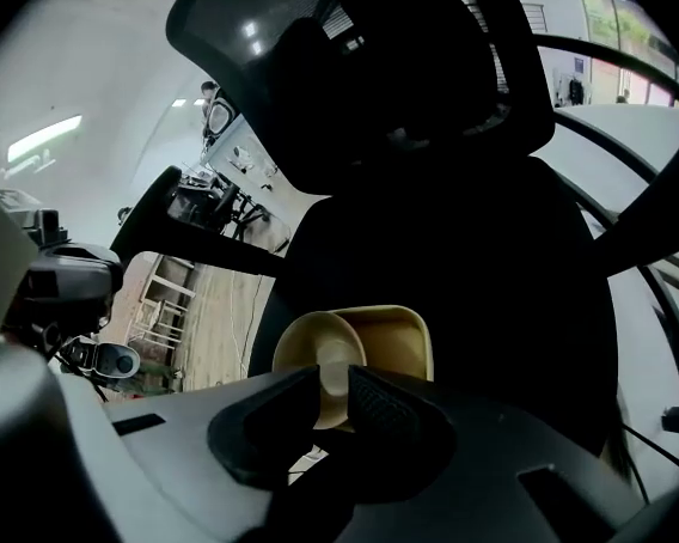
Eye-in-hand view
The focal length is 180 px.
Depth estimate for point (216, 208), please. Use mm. about 1550 mm
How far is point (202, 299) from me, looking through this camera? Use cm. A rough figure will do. about 199 cm
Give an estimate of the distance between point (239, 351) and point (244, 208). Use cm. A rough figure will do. about 163 cm
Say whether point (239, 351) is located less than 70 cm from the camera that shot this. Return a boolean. false
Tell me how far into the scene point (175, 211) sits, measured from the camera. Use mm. about 1477 mm
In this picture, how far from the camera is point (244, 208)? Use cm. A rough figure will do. about 196 cm
